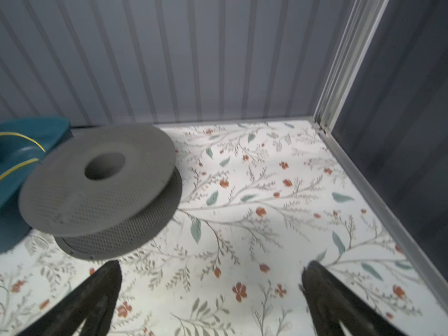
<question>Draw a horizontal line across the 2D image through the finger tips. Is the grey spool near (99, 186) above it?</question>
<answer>Yes.</answer>
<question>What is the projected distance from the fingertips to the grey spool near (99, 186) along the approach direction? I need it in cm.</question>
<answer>Roughly 14.4 cm.</answer>
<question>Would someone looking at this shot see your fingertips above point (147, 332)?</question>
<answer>Yes.</answer>
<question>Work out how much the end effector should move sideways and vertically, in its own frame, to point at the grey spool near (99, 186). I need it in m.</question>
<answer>You'd move 0.143 m to the left and 0.046 m down.</answer>
